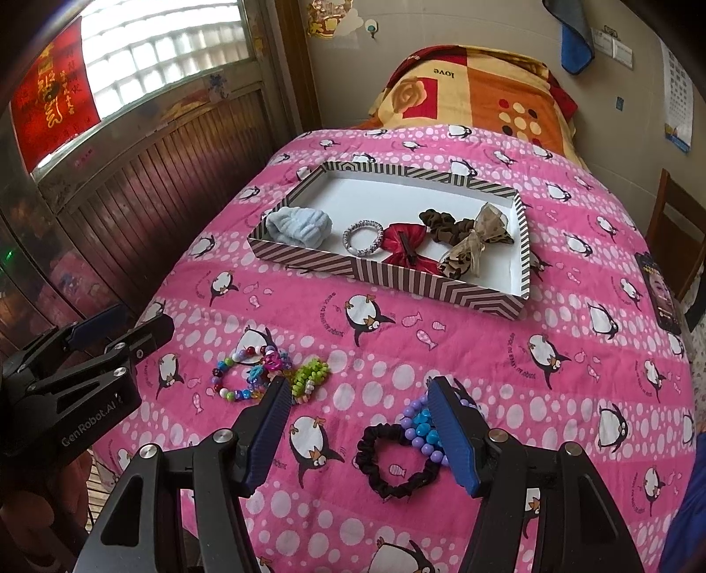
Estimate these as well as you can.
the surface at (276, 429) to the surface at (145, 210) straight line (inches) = 20.8
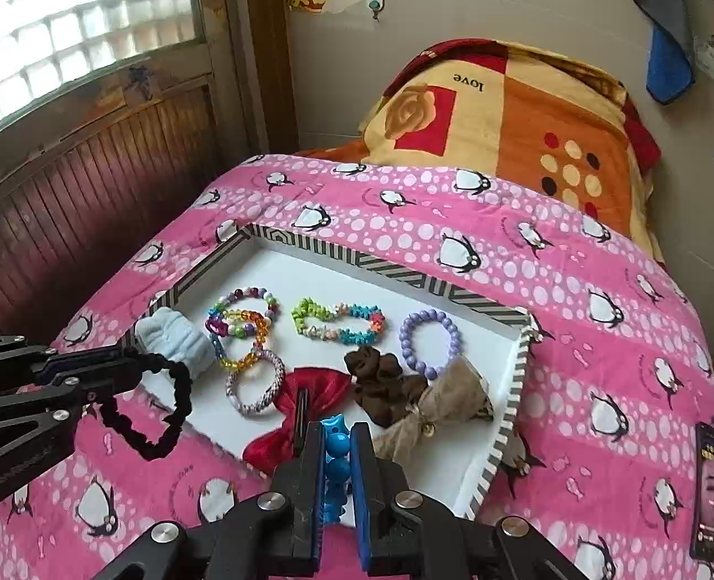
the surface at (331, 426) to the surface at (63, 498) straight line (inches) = 11.2
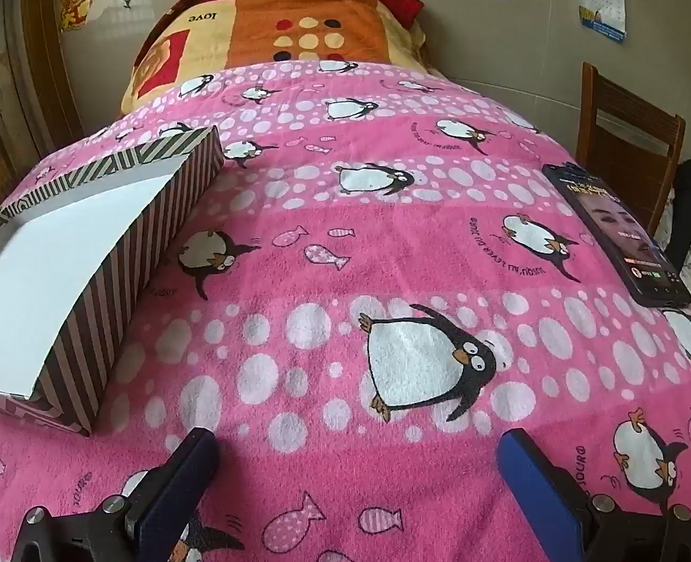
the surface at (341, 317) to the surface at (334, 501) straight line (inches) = 2.9
